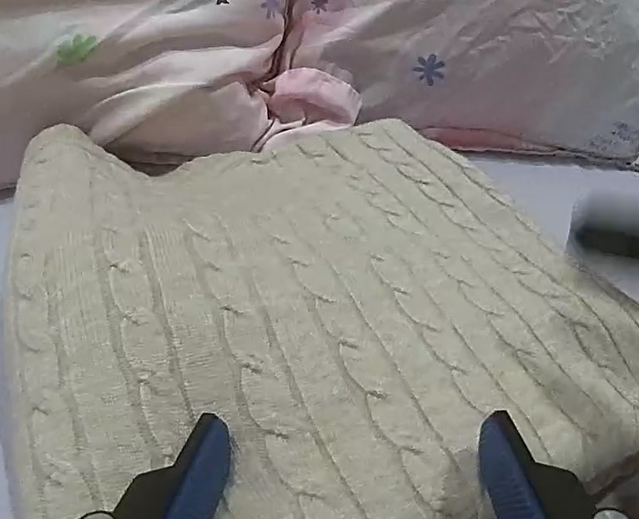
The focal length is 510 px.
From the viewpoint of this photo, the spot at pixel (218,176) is 236 mm away.
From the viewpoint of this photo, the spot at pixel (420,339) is 150 mm away.
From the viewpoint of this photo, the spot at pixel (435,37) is 304 mm away.
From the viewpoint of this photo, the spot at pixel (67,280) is 139 mm away.
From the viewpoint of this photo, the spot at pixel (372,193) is 215 mm away.
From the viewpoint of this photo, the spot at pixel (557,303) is 165 mm away.
